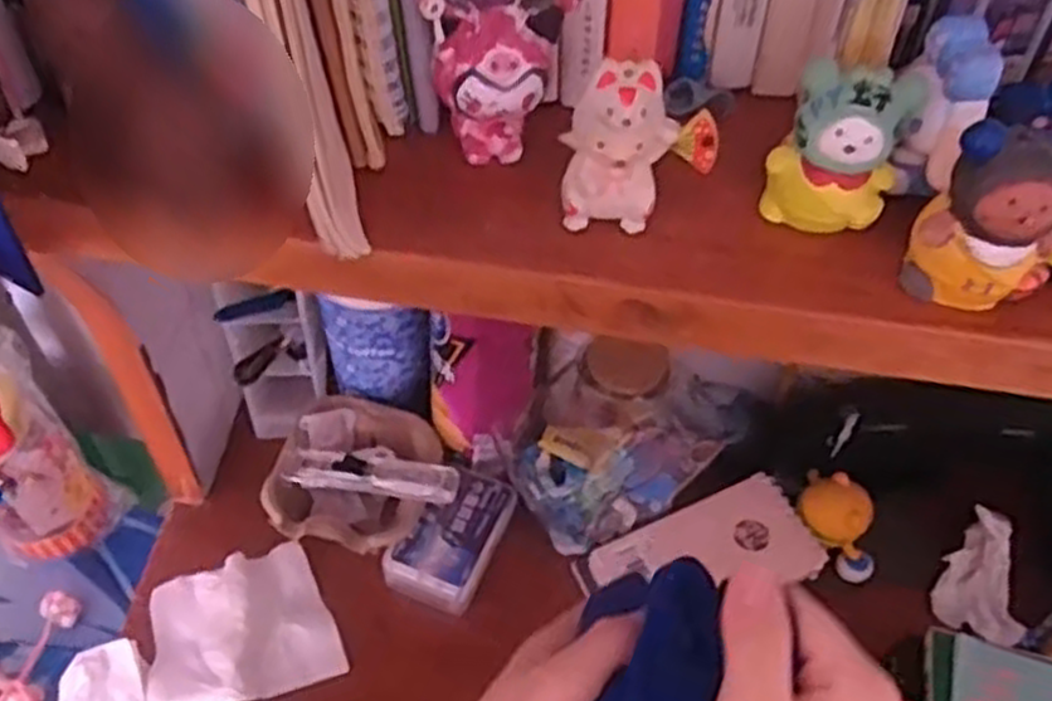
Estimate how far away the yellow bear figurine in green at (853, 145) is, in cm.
30.0
